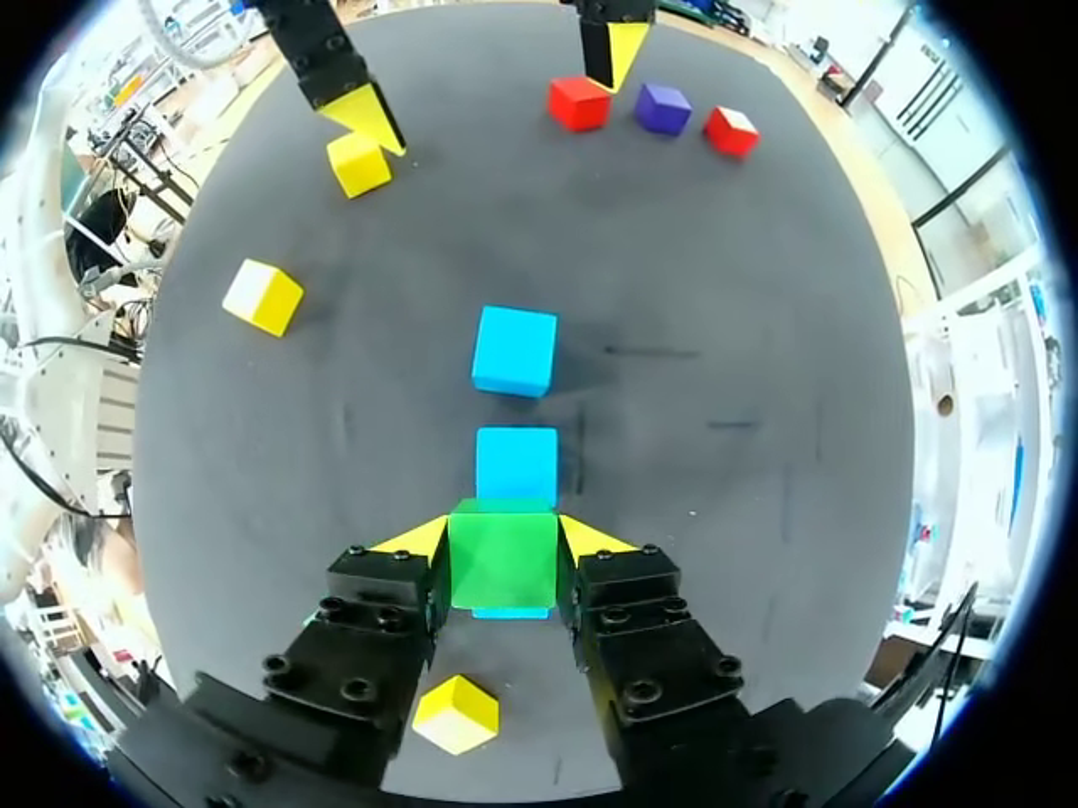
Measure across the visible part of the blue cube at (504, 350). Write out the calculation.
True span ≈ 3.1 cm
Edge pixels: (475, 346), (553, 357)
Span in the image = √((553 - 475)² + (357 - 346)²) = 79 px
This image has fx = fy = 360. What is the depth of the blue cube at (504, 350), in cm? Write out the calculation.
Distance = focal length · true span / span in the image = 360 · 3.1 / 79 = 14.1 cm
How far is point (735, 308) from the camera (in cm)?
17.5
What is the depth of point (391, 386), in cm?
16.4
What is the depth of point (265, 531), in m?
0.15
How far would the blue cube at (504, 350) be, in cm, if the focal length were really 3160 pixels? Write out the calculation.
Distance = focal length · true span / span in the image = 3160 · 3.1 / 79 = 124.0 cm
